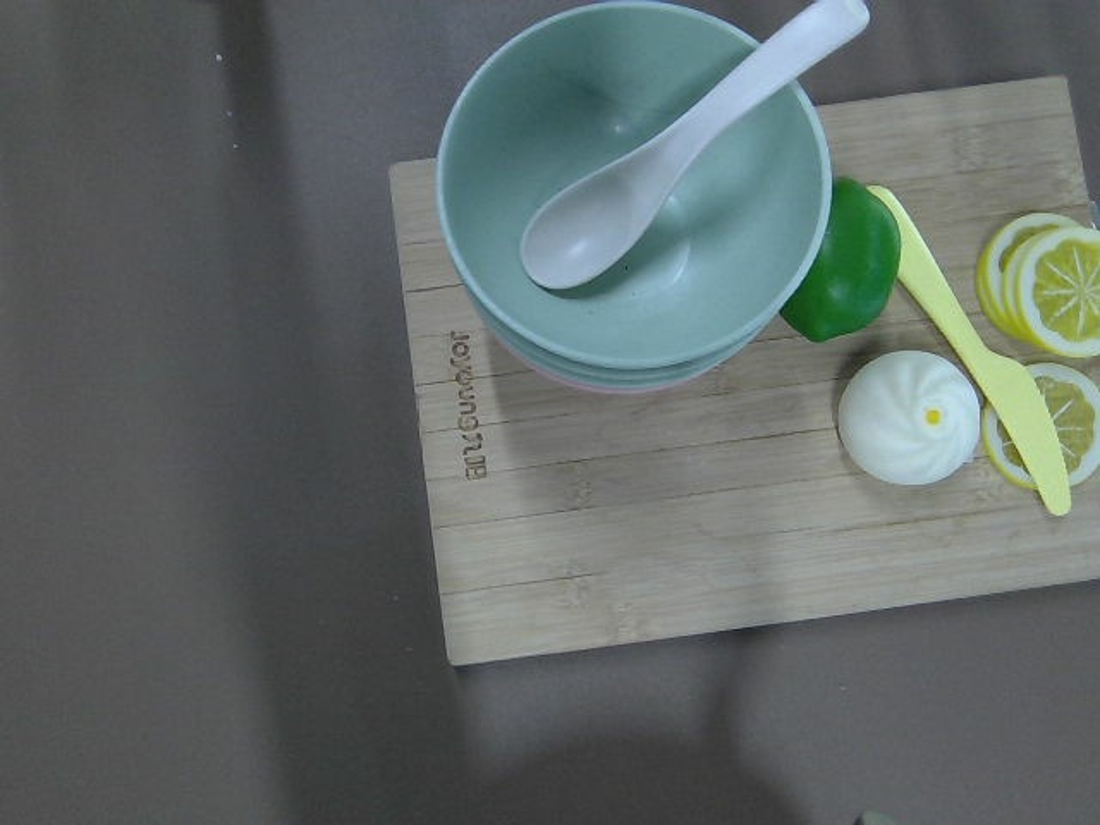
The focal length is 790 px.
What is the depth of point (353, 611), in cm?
37.8
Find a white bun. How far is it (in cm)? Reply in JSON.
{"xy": [910, 418], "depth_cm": 34.0}
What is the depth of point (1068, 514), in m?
0.373
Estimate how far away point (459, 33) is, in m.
0.398
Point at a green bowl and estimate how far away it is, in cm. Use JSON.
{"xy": [739, 191], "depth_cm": 31.5}
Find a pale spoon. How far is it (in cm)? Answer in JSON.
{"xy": [585, 232], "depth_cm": 31.6}
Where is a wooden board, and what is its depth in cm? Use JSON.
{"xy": [688, 550], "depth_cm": 37.2}
